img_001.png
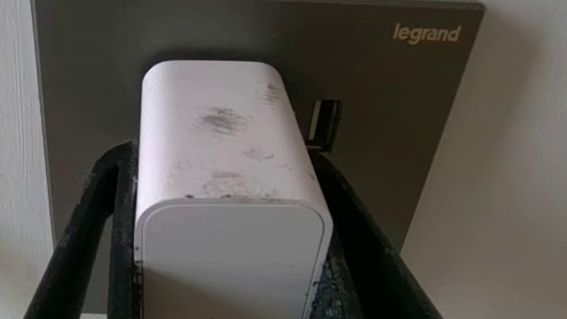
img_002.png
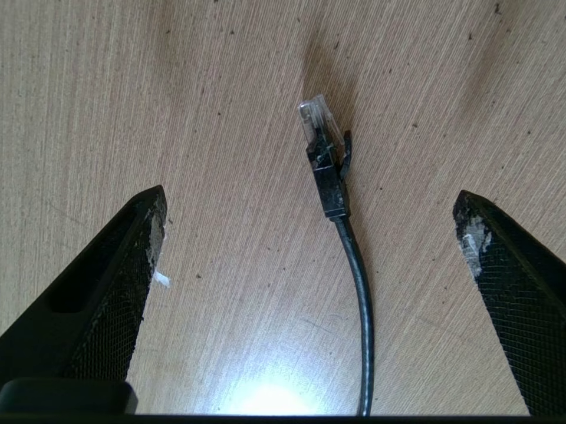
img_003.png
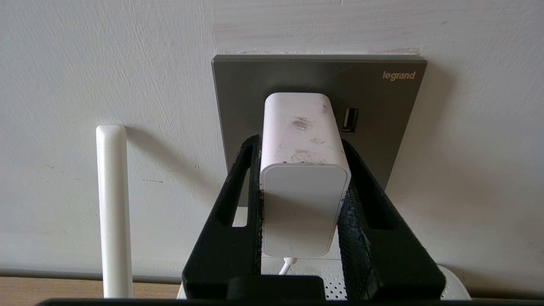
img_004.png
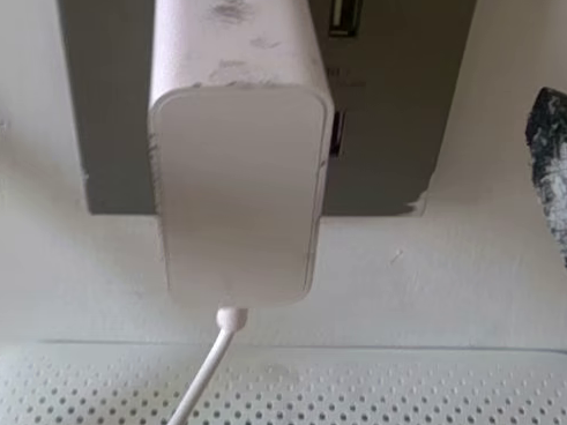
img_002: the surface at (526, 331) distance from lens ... 8 cm.
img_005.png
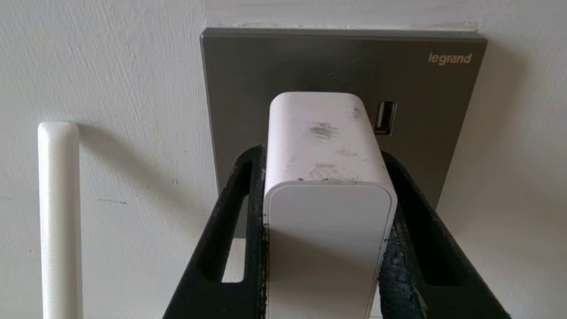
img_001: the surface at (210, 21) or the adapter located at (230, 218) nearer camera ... The adapter located at (230, 218).
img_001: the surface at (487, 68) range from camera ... 14 cm.
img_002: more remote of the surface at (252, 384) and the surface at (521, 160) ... The surface at (252, 384).
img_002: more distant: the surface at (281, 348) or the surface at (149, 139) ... The surface at (281, 348).
